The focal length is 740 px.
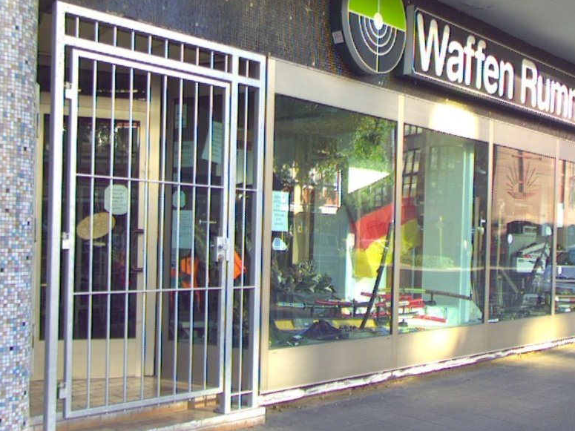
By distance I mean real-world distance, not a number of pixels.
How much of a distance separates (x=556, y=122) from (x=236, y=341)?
18.9ft

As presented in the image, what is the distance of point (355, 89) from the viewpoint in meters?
6.43

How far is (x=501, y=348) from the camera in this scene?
27.9ft

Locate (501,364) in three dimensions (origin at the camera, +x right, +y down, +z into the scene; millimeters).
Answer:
(2402, 1627, 8479)

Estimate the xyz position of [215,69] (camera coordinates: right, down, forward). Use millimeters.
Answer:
(-514, -983, 5193)

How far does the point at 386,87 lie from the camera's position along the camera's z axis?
671cm

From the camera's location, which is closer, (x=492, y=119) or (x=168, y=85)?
(x=168, y=85)

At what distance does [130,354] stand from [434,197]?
417cm

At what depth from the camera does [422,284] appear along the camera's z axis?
8791mm

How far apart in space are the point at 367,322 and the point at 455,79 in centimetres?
239

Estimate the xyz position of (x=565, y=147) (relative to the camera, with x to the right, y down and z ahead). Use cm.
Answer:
(349, -81, 966)

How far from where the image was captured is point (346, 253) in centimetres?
786

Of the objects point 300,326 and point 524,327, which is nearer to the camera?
point 300,326

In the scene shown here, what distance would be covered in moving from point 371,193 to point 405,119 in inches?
50.9

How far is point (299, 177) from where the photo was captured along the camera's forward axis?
7.96m

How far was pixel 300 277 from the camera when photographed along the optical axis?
7.67 meters

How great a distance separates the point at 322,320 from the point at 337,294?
1.03 metres

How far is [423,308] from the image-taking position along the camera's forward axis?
8.03m

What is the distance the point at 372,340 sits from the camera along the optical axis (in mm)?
6573

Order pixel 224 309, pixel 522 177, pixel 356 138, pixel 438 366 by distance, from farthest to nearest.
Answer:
pixel 356 138
pixel 522 177
pixel 438 366
pixel 224 309

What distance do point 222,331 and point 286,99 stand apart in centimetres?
178

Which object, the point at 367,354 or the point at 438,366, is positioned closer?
the point at 367,354

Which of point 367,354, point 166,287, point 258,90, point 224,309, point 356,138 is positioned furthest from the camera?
point 356,138
